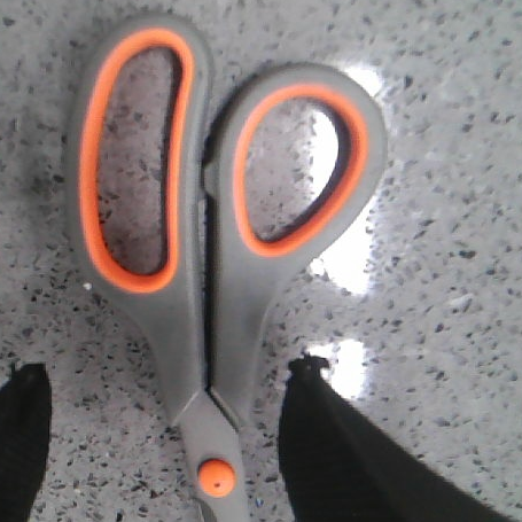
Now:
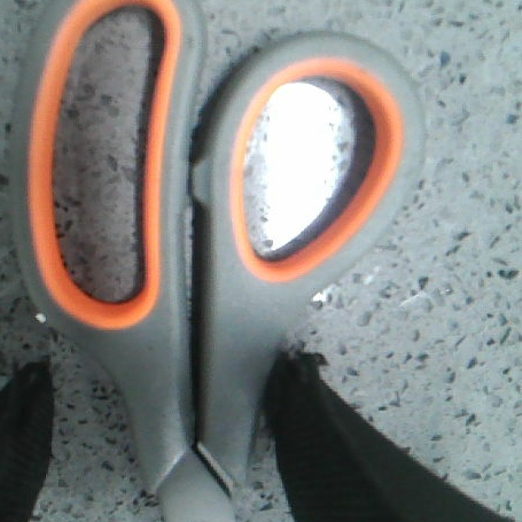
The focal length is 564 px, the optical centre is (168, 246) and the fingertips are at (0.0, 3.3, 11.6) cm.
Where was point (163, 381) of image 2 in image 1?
[182, 335]
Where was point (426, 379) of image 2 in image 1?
[400, 340]
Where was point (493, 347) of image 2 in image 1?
[457, 314]
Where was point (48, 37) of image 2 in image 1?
[95, 70]
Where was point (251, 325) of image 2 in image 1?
[252, 292]
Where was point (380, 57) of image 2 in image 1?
[348, 83]
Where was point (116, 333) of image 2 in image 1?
[145, 298]
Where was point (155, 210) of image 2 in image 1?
[174, 201]
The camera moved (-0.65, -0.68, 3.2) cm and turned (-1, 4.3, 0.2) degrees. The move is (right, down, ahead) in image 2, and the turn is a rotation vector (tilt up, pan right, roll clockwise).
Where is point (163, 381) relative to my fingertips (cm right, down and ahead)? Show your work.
In image 1: (182, 335)
Lens distortion: small
With the camera's turn undone = (182, 335) rotated by (1, -4.3, -0.2) degrees = (140, 325)
Disparity in y = 325 - 381 = -56 px
Pixels from centre = 325 - 246 = 79 px
Depth = (focal length * move down - pixels from centre * move ahead) / disparity = (564 * (-0.68) - 79 * 3.2) / (-56) = (-383.52 - 252.8) / (-56) = -636.32 / (-56) = 11.4 cm
Right of the camera = (x - centre x) * depth / focal length = (163 - 168) * 11.4 / 564 = -0.1 cm
Down from the camera = (y - centre y) * depth / focal length = (381 - 246) * 11.4 / 564 = 2.7 cm
Offset = (right, down, depth) - fingertips = (-0.1, 2.7, 11.4) - (0.0, 3.3, 11.6) = (-0.1, -0.6, -0.2) cm
Between the fingers? yes
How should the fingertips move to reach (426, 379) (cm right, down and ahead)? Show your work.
In image 1: (400, 340)
Lens distortion: small
With the camera's turn undone = (400, 340) rotated by (1, -4.3, -0.2) degrees = (352, 327)
Disparity in x = 352 - 426 = -74 px
Pixels from centre = 352 - 168 = 184 px
Depth = (focal length * move right - pixels from centre * move ahead) / disparity = (564 * (-0.65) - 184 * 3.2) / (-74) = (-366.6 - 588.8) / (-74) = -955.4 / (-74) = 12.9 cm
Right of the camera = (x - centre x) * depth / focal length = (426 - 168) * 12.9 / 564 = 5.9 cm
Down from the camera = (y - centre y) * depth / focal length = (379 - 246) * 12.9 / 564 = 3.0 cm
Offset = (right, down, depth) - fingertips = (5.9, 3.0, 12.9) - (0.0, 3.3, 11.6) = (5.9, -0.3, 1.3) cm
Between the fingers? no
